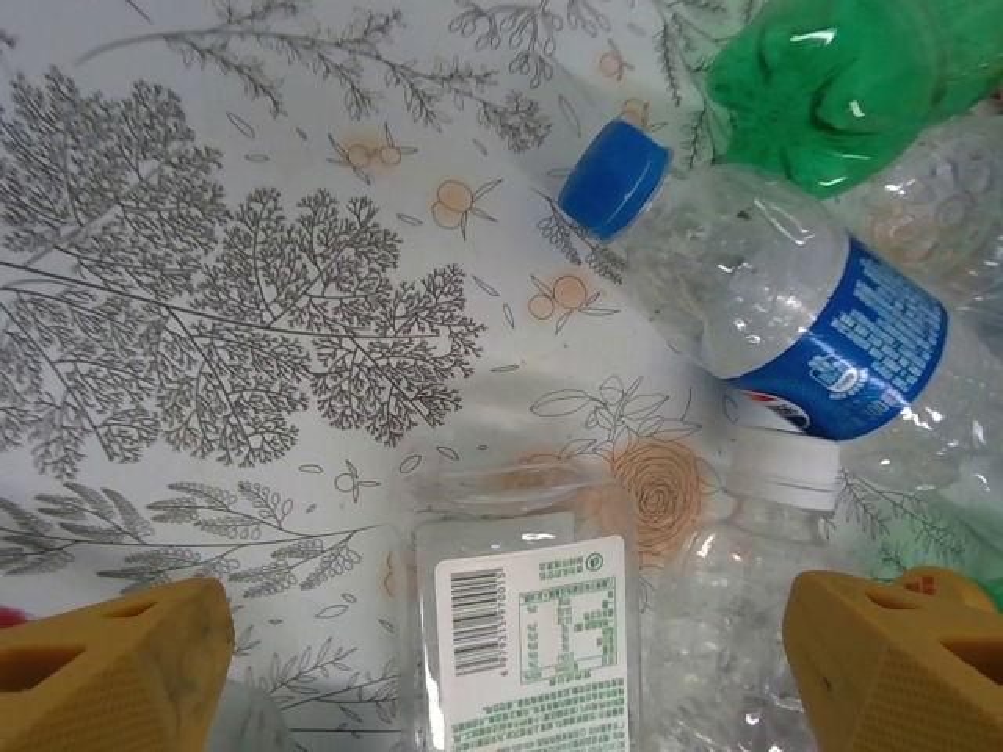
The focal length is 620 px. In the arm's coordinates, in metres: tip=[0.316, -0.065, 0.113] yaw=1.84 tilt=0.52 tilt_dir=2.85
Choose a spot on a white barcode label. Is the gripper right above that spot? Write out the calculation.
White barcode label: pixel (525, 635)
Where the gripper would land: (418, 494)
Offset right in the image ≈ 0.024 m
Offset up in the image ≈ -0.035 m
Image right, in the arm's axes = (cos(yaw), sin(yaw)) = (cos(1.84), sin(1.84)) = (-0.266, 0.964)
Image up, in the arm's axes = (-sin(yaw), cos(yaw)) = (-0.964, -0.266)
Move = offset right * image right + offset up * image up = 0.024 * (-0.266, 0.964) + (-0.035) * (-0.964, -0.266) = (0.027, 0.032) m
New position = tip + move = (0.316, -0.065) + (0.027, 0.032) = (0.343, -0.033) m
Distance to move = sqrt(0.027^2 + 0.032^2) = 0.042 m
Lined up (within 0.02 m)? 0.042 >= 0.02, so no
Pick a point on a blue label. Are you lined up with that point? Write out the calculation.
Blue label: pixel (815, 353)
Where the gripper would land: (418, 494)
Offset right in the image ≈ 0.105 m
Offset up in the image ≈ 0.038 m
Image right, in the arm's axes = (cos(yaw), sin(yaw)) = (cos(1.84), sin(1.84)) = (-0.266, 0.964)
Image up, in the arm's axes = (-sin(yaw), cos(yaw)) = (-0.964, -0.266)
Move = offset right * image right + offset up * image up = 0.105 * (-0.266, 0.964) + 0.038 * (-0.964, -0.266) = (-0.065, 0.091) m
New position = tip + move = (0.316, -0.065) + (-0.065, 0.091) = (0.251, 0.026) m
Distance to move = sqrt((-0.065)^2 + 0.091^2) = 0.112 m
Lined up (within 0.02 m)? 0.112 >= 0.02, so no
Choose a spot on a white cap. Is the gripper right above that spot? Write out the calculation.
White cap: pixel (771, 467)
Where the gripper would land: (418, 494)
Offset right in the image ≈ 0.102 m
Offset up in the image ≈ 0.005 m
Image right, in the arm's axes = (cos(yaw), sin(yaw)) = (cos(1.84), sin(1.84)) = (-0.266, 0.964)
Image up, in the arm's axes = (-sin(yaw), cos(yaw)) = (-0.964, -0.266)
Move = offset right * image right + offset up * image up = 0.102 * (-0.266, 0.964) + 0.005 * (-0.964, -0.266) = (-0.032, 0.097) m
New position = tip + move = (0.316, -0.065) + (-0.032, 0.097) = (0.284, 0.032) m
Distance to move = sqrt((-0.032)^2 + 0.097^2) = 0.102 m
Lined up (within 0.02 m)? 0.102 >= 0.02, so no
